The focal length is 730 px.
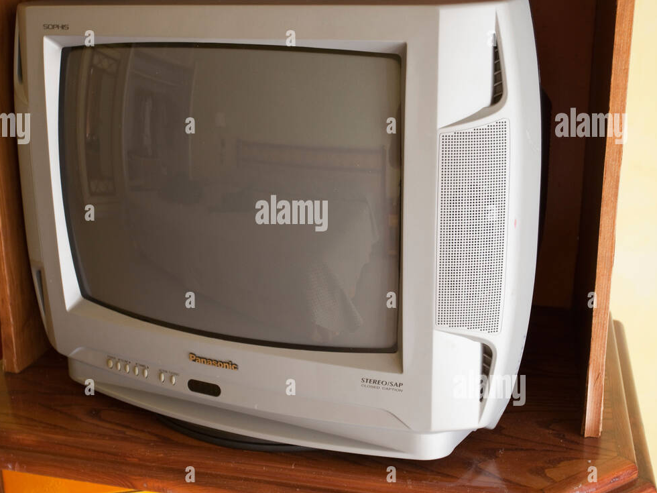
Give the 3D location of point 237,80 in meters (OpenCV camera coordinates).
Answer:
(-0.11, -0.21, 0.90)

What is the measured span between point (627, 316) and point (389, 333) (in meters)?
0.70

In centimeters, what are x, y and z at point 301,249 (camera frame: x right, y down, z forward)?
(-4, 0, 94)

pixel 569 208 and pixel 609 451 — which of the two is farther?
pixel 569 208

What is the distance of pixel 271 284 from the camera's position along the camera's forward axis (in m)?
0.96

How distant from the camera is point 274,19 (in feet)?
2.84

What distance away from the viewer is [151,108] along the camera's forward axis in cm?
96

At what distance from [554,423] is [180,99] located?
70 cm

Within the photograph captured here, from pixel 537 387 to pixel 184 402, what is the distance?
0.55m

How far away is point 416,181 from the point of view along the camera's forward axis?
852mm

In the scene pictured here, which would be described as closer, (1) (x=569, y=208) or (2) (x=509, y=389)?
(2) (x=509, y=389)

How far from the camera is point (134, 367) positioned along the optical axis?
1.07m

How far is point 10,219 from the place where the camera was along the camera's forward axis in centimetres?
115

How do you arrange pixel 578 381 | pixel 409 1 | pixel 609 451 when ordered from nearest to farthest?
pixel 409 1, pixel 609 451, pixel 578 381

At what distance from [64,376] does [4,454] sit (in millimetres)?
200

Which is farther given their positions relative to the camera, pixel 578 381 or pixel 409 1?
pixel 578 381

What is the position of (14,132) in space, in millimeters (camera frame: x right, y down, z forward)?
(-496, -180, 1121)

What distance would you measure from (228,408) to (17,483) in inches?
15.2

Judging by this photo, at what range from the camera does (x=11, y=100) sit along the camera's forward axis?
113cm

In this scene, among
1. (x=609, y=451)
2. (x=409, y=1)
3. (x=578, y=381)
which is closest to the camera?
(x=409, y=1)

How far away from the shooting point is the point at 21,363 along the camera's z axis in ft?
3.99

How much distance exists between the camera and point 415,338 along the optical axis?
0.90 meters

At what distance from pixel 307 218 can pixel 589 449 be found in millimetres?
498
